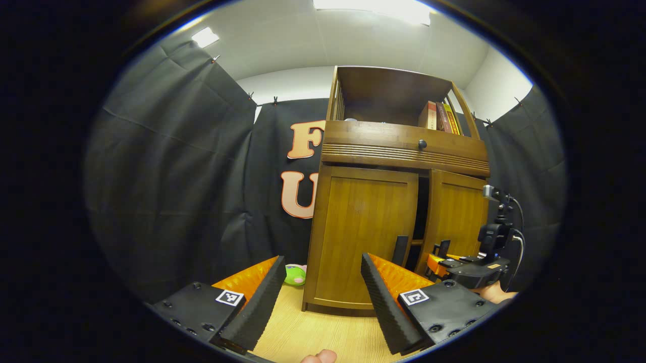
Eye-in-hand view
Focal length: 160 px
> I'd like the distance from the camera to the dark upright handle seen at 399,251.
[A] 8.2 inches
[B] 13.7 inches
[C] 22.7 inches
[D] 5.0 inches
B
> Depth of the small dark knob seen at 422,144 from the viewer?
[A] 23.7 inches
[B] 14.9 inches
B
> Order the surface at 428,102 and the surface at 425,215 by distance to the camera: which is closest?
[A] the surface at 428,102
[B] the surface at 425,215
B
